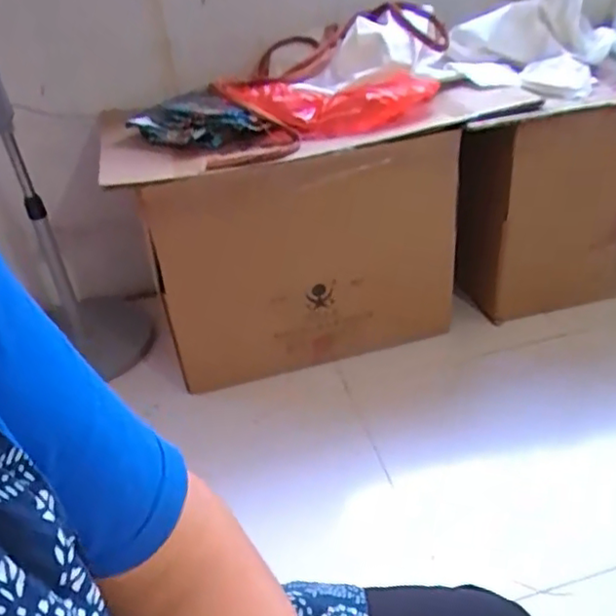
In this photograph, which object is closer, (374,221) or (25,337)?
(25,337)

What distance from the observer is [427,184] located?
1.459 metres

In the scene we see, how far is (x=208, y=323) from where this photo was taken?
60.48 inches

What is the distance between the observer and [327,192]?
1.384m

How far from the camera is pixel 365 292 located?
5.099 feet

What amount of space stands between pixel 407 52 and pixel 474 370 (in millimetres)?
842

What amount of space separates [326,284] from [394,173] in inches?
11.94

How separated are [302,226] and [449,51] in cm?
74.7

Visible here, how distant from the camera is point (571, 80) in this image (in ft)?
6.295

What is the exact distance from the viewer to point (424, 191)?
1472mm

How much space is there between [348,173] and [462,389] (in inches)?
26.42

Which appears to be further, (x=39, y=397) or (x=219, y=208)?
(x=219, y=208)

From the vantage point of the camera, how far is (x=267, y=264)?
1.447 metres

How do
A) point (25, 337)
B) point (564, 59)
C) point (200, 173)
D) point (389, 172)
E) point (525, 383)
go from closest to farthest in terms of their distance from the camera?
1. point (25, 337)
2. point (200, 173)
3. point (389, 172)
4. point (525, 383)
5. point (564, 59)

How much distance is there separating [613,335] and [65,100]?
5.291 feet

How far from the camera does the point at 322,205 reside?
1.391 m

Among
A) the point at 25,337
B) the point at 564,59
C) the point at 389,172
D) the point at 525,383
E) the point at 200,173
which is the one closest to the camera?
the point at 25,337

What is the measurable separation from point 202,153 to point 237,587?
3.678ft

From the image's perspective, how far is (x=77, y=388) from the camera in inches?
11.18

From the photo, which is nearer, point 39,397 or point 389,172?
point 39,397

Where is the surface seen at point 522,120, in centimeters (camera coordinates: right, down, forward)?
(52.9, -46.2, 153.0)

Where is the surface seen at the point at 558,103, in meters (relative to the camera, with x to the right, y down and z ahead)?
(0.639, -0.522, 1.589)

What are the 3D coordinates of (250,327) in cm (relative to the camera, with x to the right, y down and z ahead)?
(-14.4, 5.1, 157.1)
